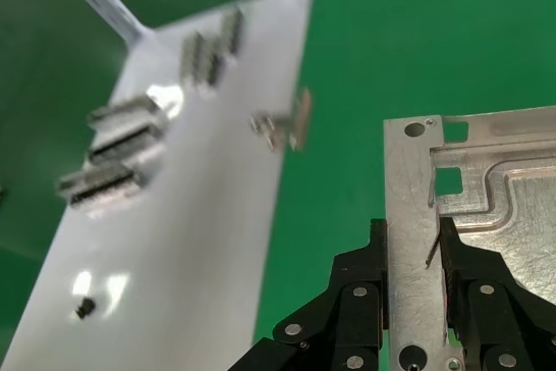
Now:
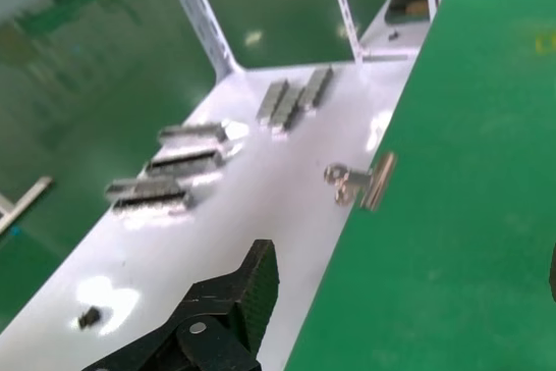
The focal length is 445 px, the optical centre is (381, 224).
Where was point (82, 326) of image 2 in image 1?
[82, 316]
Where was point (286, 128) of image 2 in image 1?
[211, 84]
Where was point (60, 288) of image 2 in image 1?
[50, 289]
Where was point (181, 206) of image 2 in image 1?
[134, 186]
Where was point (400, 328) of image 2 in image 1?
hidden
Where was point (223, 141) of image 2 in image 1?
[154, 111]
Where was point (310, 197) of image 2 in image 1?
[251, 147]
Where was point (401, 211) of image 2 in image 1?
[329, 143]
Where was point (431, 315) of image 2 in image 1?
hidden
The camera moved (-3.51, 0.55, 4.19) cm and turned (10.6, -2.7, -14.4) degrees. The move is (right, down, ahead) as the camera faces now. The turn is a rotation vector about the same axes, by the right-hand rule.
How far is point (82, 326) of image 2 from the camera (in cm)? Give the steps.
Same point in image 1: (82, 316)
Lens distortion: small
Corrected for the turn = (82, 316) rotated by (-10.6, 2.7, 14.4) degrees = (77, 323)
Disparity in x = 77 - 82 = -5 px, too small to triangulate
Estimated depth ≈ 49.2 cm
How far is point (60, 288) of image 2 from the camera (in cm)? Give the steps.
Same point in image 1: (50, 289)
Lens distortion: small
Corrected for the turn = (50, 289) rotated by (-10.6, 2.7, 14.4) degrees = (57, 289)
Disparity in x = 57 - 60 = -3 px, too small to triangulate
Estimated depth ≈ 54.5 cm
